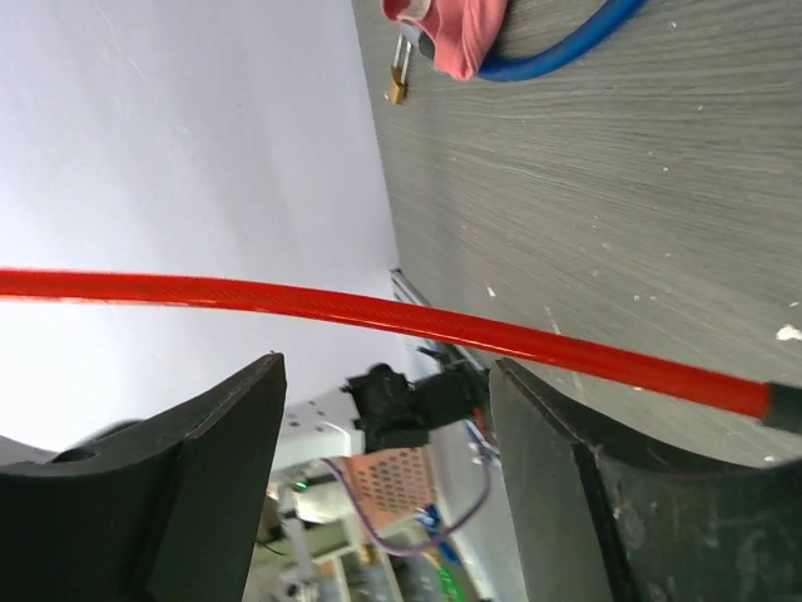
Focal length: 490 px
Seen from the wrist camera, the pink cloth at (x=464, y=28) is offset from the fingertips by 4.6 centimetres to the right.
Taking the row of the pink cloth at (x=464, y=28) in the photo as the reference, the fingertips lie below it.
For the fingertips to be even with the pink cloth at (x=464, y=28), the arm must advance 24.9 centimetres.
